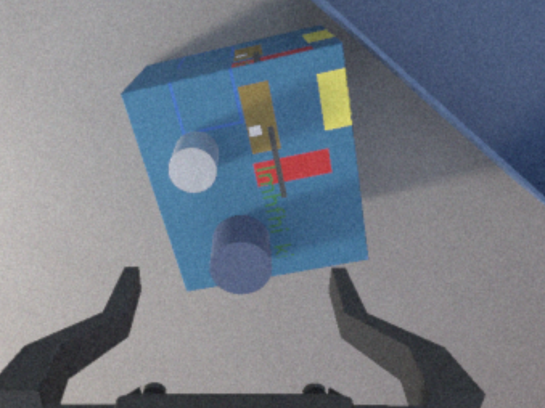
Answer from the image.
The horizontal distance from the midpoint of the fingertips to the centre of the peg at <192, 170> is 22mm.
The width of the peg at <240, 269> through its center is 31mm.
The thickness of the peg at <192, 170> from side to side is 22mm.
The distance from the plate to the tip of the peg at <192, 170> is 24mm.
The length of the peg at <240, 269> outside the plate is 28mm.
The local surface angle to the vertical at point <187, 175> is 90 degrees.
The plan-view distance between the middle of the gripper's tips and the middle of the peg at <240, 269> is 41mm.
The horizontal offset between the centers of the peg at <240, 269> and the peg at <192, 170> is 55mm.
